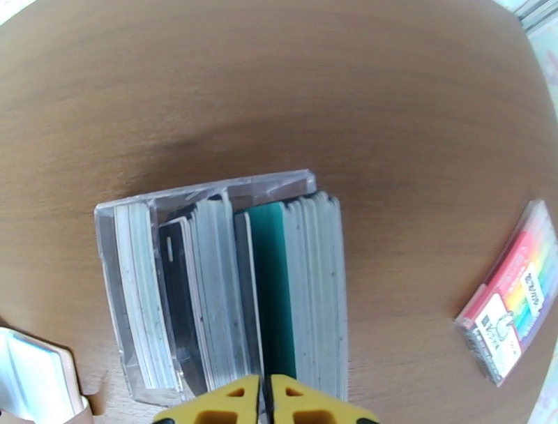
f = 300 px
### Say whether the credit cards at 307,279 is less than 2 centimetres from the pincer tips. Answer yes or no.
No.

